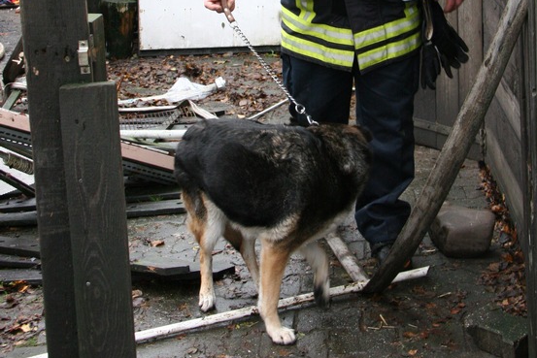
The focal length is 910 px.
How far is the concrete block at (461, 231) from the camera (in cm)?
451.2
